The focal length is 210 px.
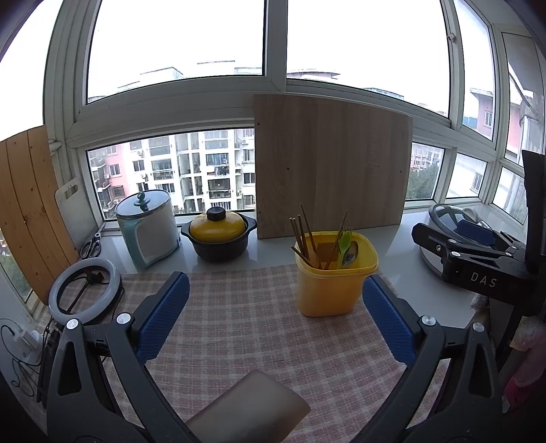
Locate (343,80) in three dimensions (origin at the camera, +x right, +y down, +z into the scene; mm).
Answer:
(235, -455, 576)

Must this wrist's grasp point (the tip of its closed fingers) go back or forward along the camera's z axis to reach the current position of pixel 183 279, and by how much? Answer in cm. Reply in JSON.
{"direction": "back", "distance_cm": 2.9}

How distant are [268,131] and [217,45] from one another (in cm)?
31.0

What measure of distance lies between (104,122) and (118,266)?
0.429m

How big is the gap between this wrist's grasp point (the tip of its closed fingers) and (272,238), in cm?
50.0

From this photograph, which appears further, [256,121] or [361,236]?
[256,121]

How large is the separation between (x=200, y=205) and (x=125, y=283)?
0.370 meters

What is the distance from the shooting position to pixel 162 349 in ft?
0.949

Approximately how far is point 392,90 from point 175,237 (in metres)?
0.920

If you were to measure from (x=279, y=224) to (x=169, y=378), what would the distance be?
49.4cm

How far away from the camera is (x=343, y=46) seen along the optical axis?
0.515m

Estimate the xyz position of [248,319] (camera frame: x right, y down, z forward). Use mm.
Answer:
(-49, 204, 376)

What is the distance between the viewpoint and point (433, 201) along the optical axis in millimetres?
880

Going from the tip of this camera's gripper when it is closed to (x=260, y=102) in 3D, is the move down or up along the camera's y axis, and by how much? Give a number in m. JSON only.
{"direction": "up", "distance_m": 0.329}

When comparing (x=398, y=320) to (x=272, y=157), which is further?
(x=272, y=157)

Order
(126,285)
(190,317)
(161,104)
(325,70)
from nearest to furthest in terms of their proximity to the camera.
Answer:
(190,317) → (126,285) → (161,104) → (325,70)

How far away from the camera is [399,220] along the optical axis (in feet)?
2.337

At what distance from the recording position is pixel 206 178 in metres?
0.662

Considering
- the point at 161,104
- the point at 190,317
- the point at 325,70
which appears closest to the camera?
the point at 190,317

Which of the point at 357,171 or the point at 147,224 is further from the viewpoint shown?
the point at 357,171

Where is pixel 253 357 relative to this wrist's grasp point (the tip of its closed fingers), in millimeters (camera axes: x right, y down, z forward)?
(-34, 210, 171)

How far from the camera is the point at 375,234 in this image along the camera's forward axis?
0.656 m

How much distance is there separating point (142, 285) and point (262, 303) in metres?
0.299

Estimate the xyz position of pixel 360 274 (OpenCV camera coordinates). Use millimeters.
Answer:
(139, 95, 307)

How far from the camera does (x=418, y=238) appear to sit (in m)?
0.153

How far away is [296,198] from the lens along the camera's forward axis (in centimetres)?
60.1

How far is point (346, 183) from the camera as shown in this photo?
613 mm
